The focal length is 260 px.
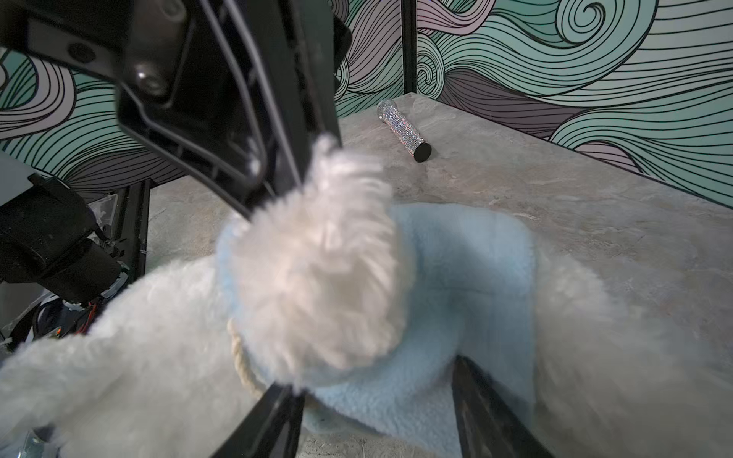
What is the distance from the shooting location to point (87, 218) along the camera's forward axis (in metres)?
0.31

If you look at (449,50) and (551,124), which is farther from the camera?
(449,50)

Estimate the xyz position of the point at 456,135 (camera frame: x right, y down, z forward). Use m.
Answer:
(0.174, -0.182, 0.563)

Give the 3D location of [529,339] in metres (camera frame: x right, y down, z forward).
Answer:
(0.053, 0.037, 0.090)

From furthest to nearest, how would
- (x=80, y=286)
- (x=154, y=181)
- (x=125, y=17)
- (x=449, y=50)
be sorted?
(x=449, y=50)
(x=154, y=181)
(x=80, y=286)
(x=125, y=17)

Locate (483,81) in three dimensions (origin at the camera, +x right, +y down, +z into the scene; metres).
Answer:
(0.252, -0.320, 0.615)

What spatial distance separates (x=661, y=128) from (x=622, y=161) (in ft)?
0.21

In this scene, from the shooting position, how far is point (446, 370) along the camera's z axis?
8.9 cm

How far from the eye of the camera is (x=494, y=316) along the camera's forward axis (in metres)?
0.09

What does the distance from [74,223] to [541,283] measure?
457 mm

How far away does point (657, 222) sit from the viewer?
13.39 inches

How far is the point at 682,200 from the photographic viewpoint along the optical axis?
14.19 inches

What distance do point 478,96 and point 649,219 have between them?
430 mm

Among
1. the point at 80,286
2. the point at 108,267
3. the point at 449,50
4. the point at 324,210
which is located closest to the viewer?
the point at 324,210

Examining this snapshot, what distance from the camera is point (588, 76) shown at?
17.71 inches

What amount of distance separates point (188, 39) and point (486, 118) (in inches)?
27.17

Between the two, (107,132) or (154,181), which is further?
(154,181)

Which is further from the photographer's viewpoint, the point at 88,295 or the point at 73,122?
the point at 73,122

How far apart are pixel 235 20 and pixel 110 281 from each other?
1.473 feet

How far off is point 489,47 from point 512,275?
2.125 feet

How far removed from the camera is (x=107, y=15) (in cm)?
7.6

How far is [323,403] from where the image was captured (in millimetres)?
86

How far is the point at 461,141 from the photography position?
0.54 metres
